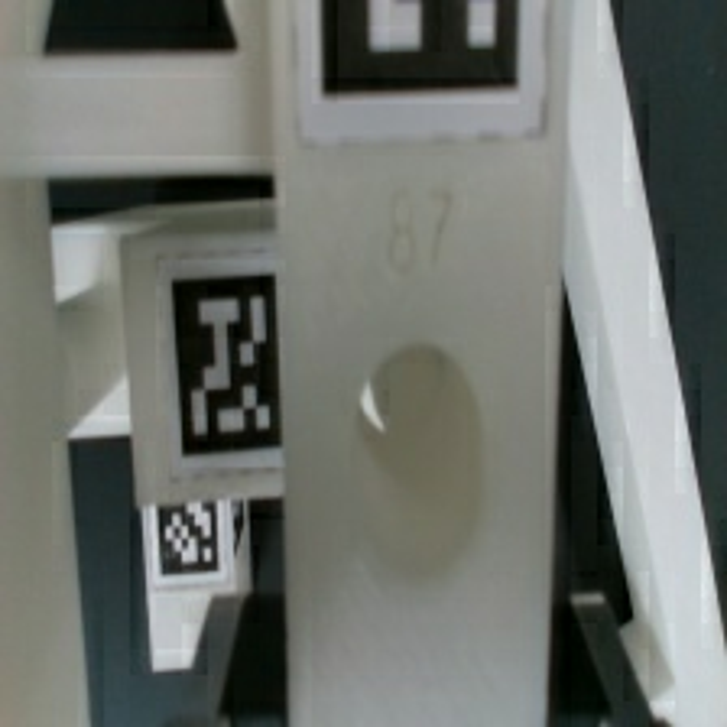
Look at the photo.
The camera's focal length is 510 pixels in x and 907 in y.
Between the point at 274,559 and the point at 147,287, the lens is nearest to the point at 147,287.
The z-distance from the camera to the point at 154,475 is 10.4 centimeters.
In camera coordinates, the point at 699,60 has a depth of 19.3 centimeters.
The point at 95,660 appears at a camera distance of 21.1 centimeters.
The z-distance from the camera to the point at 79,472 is 20.3 centimeters.
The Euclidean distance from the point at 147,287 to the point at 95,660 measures 15.3 centimeters.
